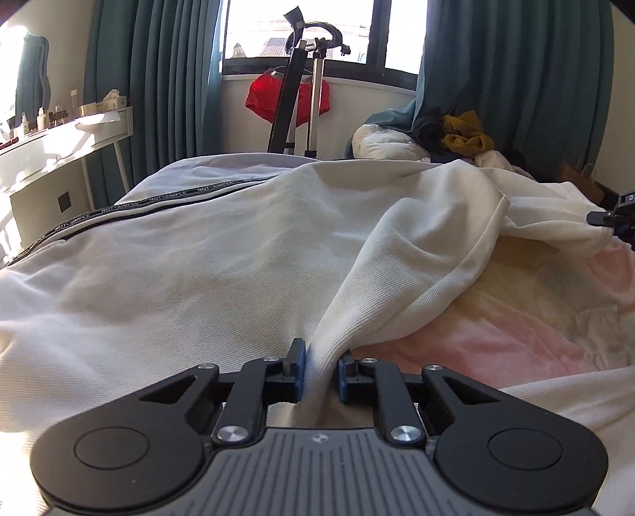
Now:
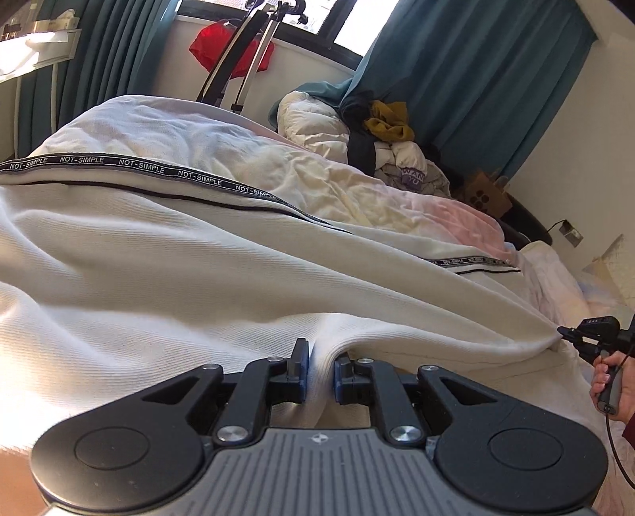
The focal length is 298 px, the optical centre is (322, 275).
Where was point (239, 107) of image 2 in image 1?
[313, 153]
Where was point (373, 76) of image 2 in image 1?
[435, 92]
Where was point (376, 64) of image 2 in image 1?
[432, 79]
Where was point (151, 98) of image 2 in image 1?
[207, 158]
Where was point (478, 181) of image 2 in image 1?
[567, 176]
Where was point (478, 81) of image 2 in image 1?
[533, 69]
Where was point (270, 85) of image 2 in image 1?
[338, 124]
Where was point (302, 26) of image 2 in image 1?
[347, 58]
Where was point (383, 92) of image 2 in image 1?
[449, 105]
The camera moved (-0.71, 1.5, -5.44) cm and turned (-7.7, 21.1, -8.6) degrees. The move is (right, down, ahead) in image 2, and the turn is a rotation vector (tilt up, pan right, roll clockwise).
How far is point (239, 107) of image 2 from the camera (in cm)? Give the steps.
Match in image 1: (313, 153)
Lens distortion: too large to triangulate
Estimated depth ≈ 108.6 cm
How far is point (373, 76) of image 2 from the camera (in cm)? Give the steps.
Match in image 1: (435, 92)
Lens distortion: too large to triangulate
Estimated depth ≈ 121.3 cm
